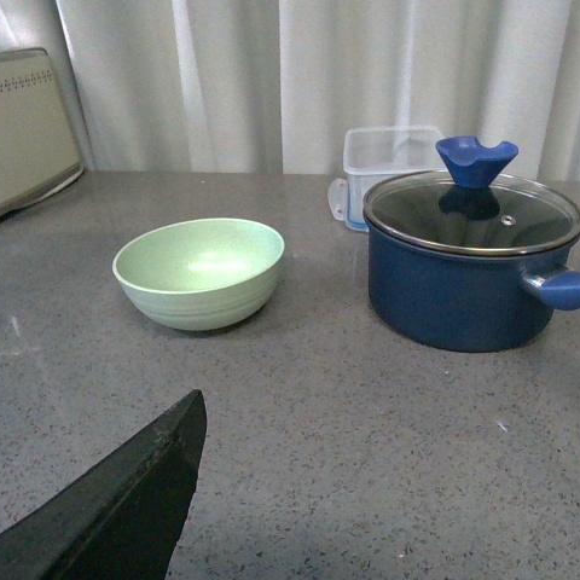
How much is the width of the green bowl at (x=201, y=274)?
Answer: 12.3 centimeters
